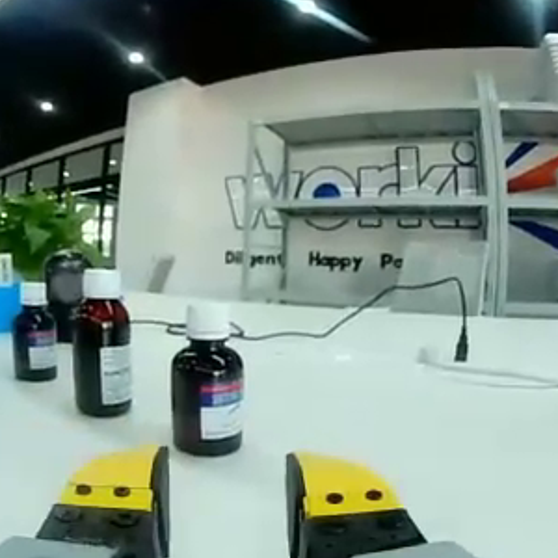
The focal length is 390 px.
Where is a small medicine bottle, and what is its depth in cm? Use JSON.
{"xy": [103, 320], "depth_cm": 27.9}
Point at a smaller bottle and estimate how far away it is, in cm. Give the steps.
Position in the image: (207, 371)
Edge pixels: (172, 379), (242, 379)
Size in pixels = 242 - 172 = 70 px
Real size ~ 4.4 cm
Depth = focal length * real size / size in pixels = 390 * 4.4 / 70 = 24.5 cm
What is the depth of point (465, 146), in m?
2.320
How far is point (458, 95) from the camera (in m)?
2.319
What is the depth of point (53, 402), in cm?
29.6
